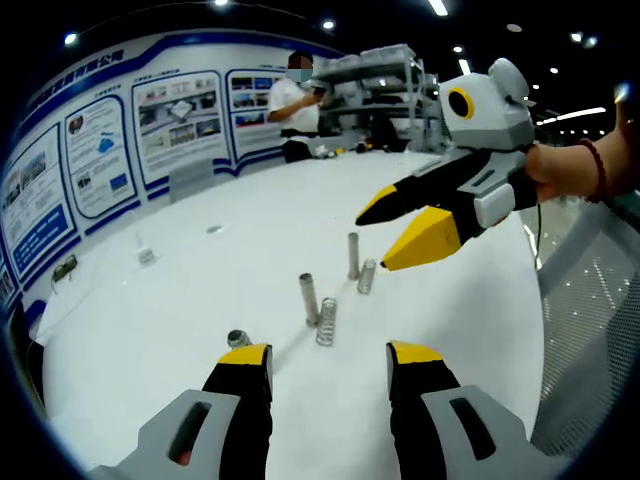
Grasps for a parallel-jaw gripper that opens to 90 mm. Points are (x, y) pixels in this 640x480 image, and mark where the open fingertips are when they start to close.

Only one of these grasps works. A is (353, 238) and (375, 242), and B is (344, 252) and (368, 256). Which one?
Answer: B

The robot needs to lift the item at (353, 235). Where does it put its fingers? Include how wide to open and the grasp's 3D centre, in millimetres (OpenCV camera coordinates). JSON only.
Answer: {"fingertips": [[330, 258], [377, 258]], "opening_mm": 55, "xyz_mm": [33, 15, 244]}

